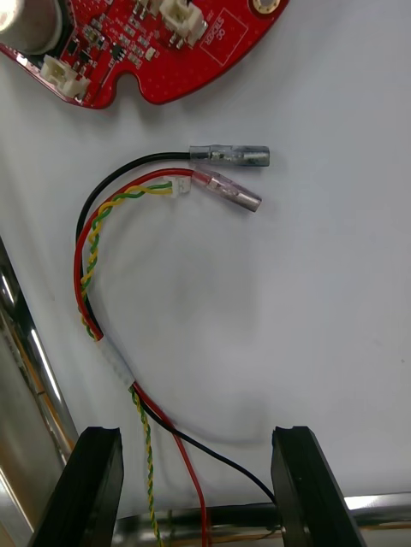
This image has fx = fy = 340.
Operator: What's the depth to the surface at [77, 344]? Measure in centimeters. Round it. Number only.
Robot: 13
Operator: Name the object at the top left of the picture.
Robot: A red circuit board
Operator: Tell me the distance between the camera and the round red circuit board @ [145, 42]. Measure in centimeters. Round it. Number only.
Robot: 8
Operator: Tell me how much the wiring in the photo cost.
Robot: I can't tell what the wiring cost from the photo.
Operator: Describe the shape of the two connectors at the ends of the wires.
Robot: They are small, narrow cylinders.
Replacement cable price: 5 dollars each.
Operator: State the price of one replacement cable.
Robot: 5 dollars
